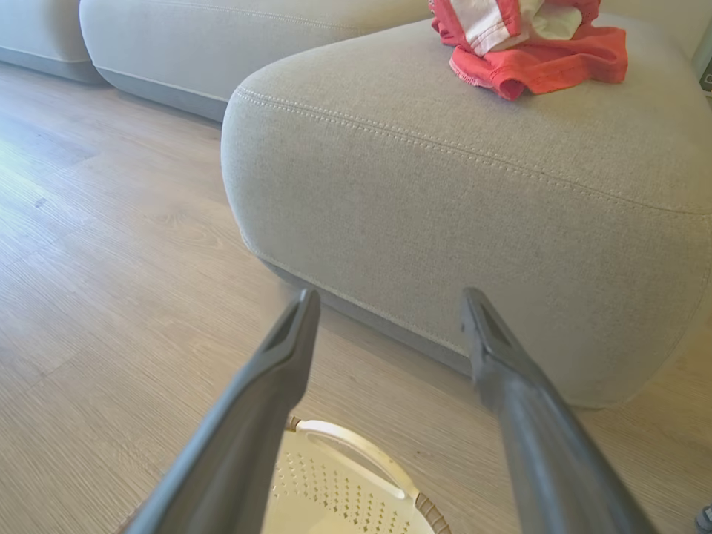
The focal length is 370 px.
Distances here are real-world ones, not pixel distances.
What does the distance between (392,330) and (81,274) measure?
557 millimetres

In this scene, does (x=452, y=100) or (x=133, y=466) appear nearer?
(x=452, y=100)

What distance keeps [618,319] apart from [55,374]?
678 millimetres

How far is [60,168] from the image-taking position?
943mm

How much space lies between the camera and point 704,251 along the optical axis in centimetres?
23.7

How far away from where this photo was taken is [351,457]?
0.31 meters

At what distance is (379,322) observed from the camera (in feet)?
1.58

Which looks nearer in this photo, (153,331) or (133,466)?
(133,466)

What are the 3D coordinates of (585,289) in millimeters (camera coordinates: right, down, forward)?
(187, 19, 276)

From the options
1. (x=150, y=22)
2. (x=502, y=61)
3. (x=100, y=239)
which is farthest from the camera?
(x=150, y=22)

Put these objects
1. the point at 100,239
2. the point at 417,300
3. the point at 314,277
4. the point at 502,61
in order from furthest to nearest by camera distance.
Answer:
the point at 100,239 → the point at 314,277 → the point at 417,300 → the point at 502,61

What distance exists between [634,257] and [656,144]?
10.3 centimetres

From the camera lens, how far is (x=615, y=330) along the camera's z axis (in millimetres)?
282

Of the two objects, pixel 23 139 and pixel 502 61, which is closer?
pixel 502 61

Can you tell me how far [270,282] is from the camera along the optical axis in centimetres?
65.6

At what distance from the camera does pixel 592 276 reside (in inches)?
10.60

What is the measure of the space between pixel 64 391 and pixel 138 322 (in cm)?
12.5

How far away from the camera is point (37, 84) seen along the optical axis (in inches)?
55.59

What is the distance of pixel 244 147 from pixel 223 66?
0.65 m

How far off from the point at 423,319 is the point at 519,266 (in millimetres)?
139

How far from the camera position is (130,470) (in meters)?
0.44

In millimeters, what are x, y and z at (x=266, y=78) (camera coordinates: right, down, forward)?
(-99, -211, 410)

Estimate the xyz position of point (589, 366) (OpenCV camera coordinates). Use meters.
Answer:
(0.216, 0.093, 0.314)
